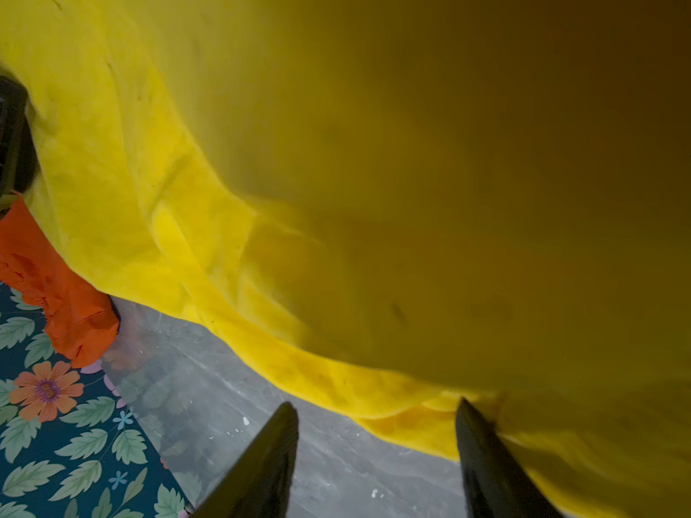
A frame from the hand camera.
1. So which is further, point (x=442, y=426) or point (x=175, y=290)?
point (x=175, y=290)
2. From the camera's point of view, is point (x=52, y=35) more than 100 millimeters away? (yes/no)
yes
3. how far away is point (x=151, y=424) from point (x=196, y=282)
approximately 552 millimeters
4. Can you tell me which is farther away, point (x=249, y=460) or point (x=120, y=210)?
point (x=120, y=210)
5. Estimate the camera's range to point (x=151, y=424).
approximately 566 millimeters
6. distance camera point (x=196, y=282)
approximately 163 millimeters
7. Can you measure point (x=442, y=426) to point (x=175, y=290)?
approximately 186 millimeters
